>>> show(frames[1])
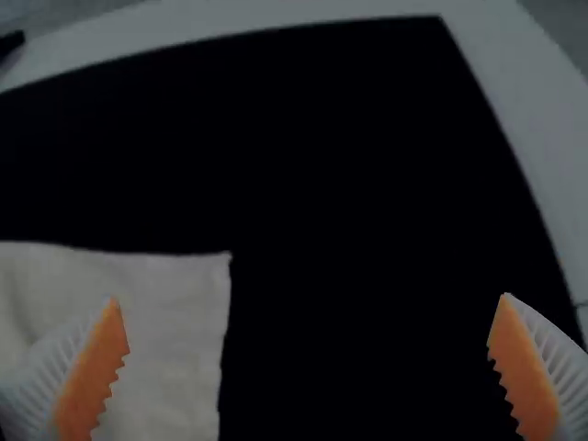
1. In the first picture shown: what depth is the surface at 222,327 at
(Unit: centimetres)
Around 40.2 cm
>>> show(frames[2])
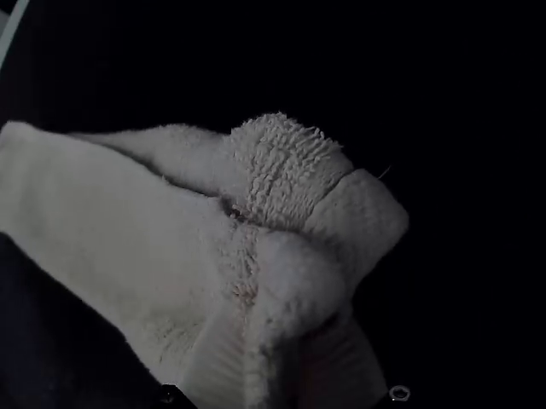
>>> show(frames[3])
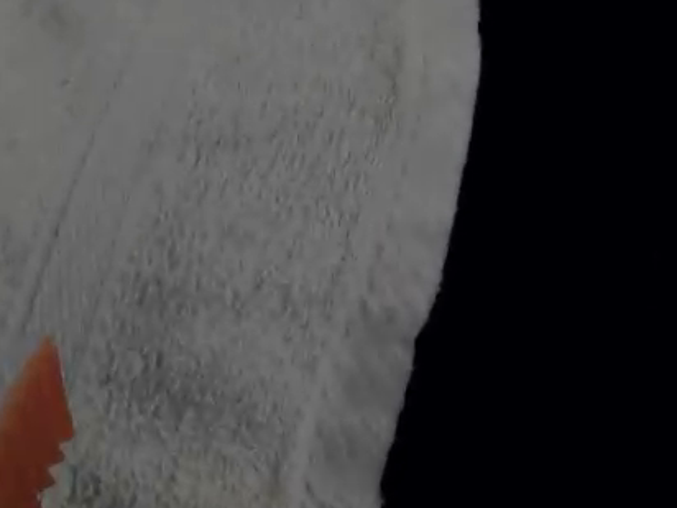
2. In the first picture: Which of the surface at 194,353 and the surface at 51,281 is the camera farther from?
The surface at 51,281
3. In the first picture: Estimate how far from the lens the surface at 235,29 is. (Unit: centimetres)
Around 75.5 cm
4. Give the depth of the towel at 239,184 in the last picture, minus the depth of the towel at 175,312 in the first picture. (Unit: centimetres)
-23.4 cm
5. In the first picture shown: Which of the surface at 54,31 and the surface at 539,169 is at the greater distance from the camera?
The surface at 54,31
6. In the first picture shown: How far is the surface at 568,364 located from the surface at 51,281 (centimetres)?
Around 47.9 cm
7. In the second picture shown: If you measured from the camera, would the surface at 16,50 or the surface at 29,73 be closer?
The surface at 29,73
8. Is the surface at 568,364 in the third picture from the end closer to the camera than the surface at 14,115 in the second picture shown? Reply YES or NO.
YES
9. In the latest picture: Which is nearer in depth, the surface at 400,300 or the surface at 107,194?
The surface at 400,300
